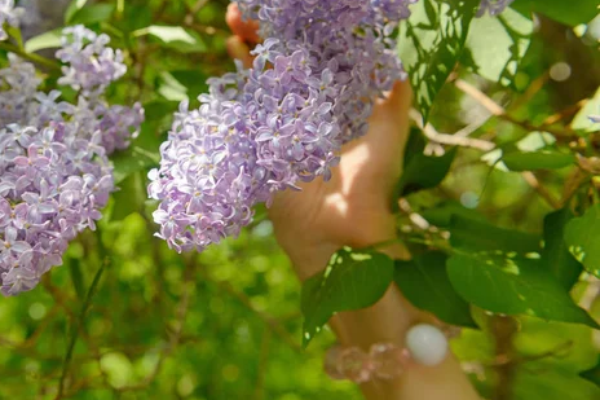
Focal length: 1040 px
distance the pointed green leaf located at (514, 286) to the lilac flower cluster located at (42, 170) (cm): 21.3
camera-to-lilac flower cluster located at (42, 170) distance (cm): 42.5
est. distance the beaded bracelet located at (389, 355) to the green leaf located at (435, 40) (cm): 18.0
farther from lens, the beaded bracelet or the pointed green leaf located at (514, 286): beaded bracelet
